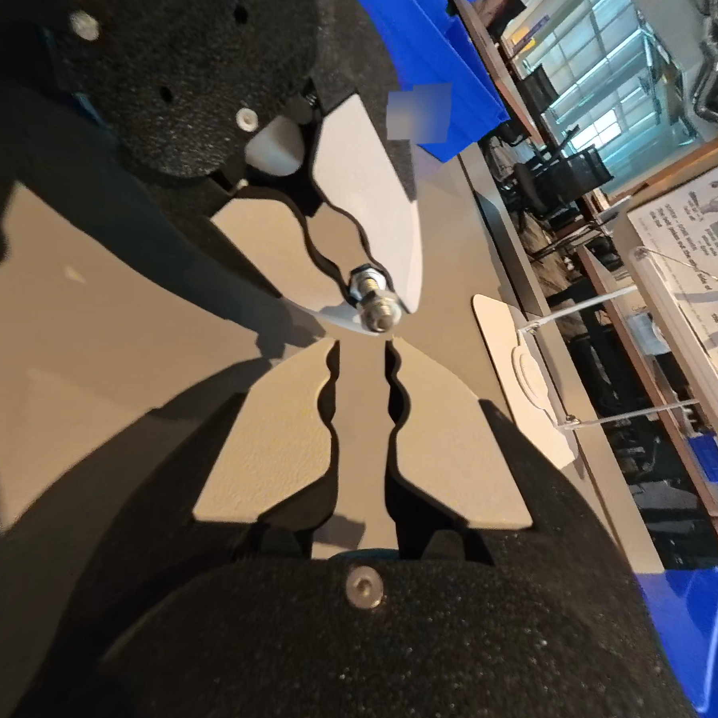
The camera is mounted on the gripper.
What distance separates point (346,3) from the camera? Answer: 9cm
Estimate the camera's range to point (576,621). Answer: 5cm
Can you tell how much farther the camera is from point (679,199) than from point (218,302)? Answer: 18cm
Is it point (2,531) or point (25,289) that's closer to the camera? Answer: Point (2,531)
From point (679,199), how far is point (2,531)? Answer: 58cm
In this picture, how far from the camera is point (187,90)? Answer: 10cm
